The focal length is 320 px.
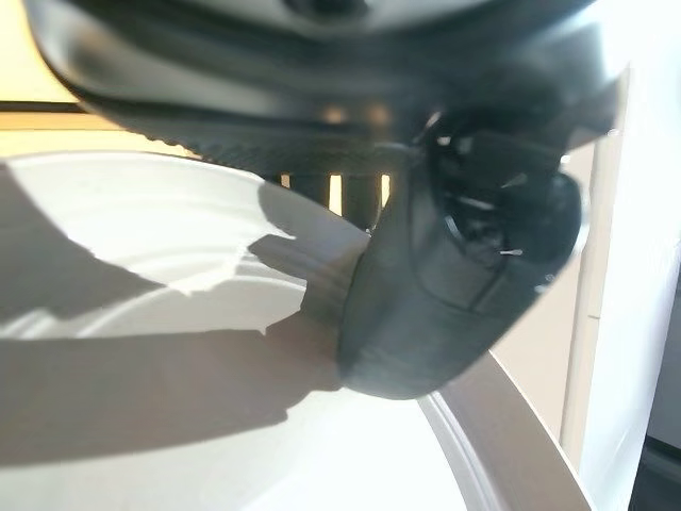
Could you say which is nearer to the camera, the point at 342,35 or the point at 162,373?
the point at 342,35

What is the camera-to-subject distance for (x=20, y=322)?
87 millimetres

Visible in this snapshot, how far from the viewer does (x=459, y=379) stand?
0.119m

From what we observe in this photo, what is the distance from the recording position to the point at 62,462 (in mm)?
74

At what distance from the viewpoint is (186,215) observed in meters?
0.098

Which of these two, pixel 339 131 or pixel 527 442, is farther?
pixel 527 442

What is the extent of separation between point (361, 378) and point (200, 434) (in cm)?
4.9

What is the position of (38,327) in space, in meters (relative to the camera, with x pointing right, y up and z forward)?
(-0.086, -0.016, 0.088)

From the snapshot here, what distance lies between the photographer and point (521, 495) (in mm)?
117

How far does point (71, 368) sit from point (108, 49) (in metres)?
0.084

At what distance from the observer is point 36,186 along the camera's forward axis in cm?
7.5

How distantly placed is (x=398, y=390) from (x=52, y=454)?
0.085 meters

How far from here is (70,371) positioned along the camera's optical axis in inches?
3.47

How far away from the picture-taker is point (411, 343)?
79 millimetres

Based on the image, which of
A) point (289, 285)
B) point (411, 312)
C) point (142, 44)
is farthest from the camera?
point (289, 285)

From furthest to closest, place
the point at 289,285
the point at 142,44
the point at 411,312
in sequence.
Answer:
the point at 289,285 > the point at 411,312 > the point at 142,44

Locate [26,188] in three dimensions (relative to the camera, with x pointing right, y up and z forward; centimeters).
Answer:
(-7.6, 1.9, 7.4)

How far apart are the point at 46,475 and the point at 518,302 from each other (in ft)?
0.356

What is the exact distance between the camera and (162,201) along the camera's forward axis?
92mm

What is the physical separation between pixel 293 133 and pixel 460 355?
63mm

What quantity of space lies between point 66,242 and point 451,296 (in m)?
0.098

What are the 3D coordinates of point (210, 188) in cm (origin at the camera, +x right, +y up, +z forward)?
(-4.2, 2.3, 9.5)

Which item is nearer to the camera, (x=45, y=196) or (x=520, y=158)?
(x=520, y=158)
